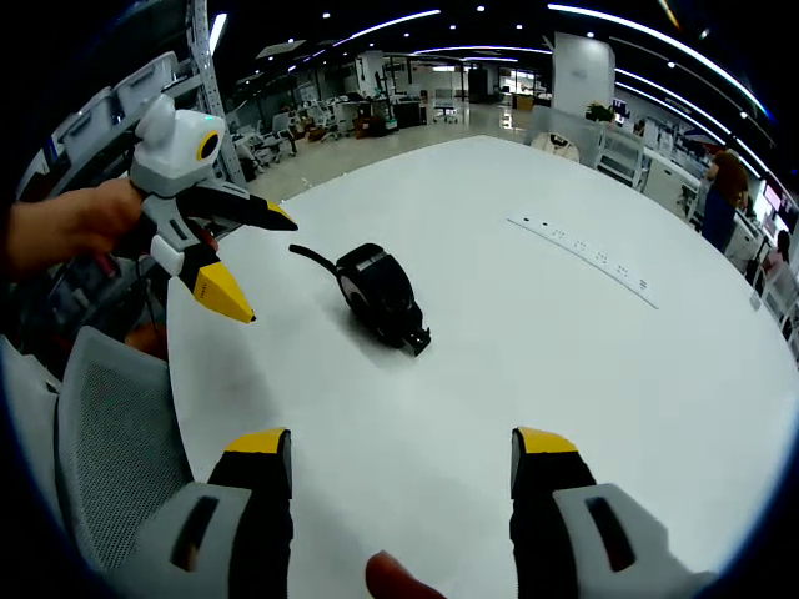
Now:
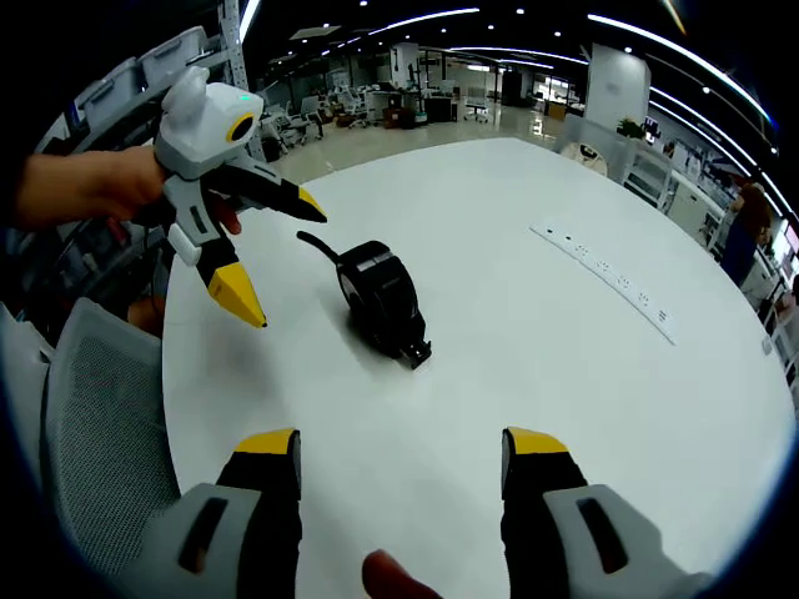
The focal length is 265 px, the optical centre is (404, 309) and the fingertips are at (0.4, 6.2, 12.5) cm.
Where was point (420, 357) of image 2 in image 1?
[422, 343]
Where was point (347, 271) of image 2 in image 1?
[347, 272]
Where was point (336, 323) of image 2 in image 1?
[337, 323]
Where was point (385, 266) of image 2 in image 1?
[381, 264]
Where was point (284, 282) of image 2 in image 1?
[283, 293]
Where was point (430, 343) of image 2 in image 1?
[428, 330]
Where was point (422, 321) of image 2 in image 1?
[419, 311]
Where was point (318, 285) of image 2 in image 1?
[318, 290]
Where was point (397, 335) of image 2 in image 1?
[398, 327]
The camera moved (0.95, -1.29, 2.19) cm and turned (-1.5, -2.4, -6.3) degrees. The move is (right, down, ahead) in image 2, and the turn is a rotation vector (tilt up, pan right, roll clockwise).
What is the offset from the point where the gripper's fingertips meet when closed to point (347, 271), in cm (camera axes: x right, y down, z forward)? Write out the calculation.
Same point in image 1: (347, 272)
Lens distortion: small
Corrected for the turn = (347, 272) rotated by (1.5, 2.4, 6.3) degrees = (363, 260)
Shift in x = 363 - 347 = 16 px
Pixels from centre = 363 - 404 = -41 px
Depth = (focal length * move right - pixels from centre * move ahead) / shift = (265 * 0.95 - (-41) * 2.19) / 16 = (251.75 - (-89.79)) / 16 = 341.54 / 16 = 21.3 cm
Right of the camera = (x - centre x) * depth / focal length = (347 - 404) * 21.3 / 265 = -4.6 cm
Down from the camera = (y - centre y) * depth / focal length = (271 - 309) * 21.3 / 265 = -3.1 cm
From the fingertips = (right, down, depth) - fingertips = (-4.6, -3.1, 21.3) - (0.4, 6.2, 12.5) = (-5.0, -9.3, 8.8) cm
Between the fingers? no
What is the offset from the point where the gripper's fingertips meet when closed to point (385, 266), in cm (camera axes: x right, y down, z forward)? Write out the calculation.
Same point in image 1: (381, 264)
Lens distortion: small
Corrected for the turn = (381, 264) rotated by (1.5, 2.4, 6.3) degrees = (398, 255)
Shift in x = 398 - 385 = 13 px
Pixels from centre = 398 - 404 = -6 px
Depth = (focal length * move right - pixels from centre * move ahead) / shift = (265 * 0.95 - (-6) * 2.19) / 13 = (251.75 - (-13.14)) / 13 = 264.89 / 13 = 20.4 cm
Right of the camera = (x - centre x) * depth / focal length = (385 - 404) * 20.4 / 265 = -1.5 cm
Down from the camera = (y - centre y) * depth / focal length = (266 - 309) * 20.4 / 265 = -3.3 cm
From the fingertips = (right, down, depth) - fingertips = (-1.5, -3.3, 20.4) - (0.4, 6.2, 12.5) = (-1.9, -9.5, 7.9) cm
Between the fingers? no
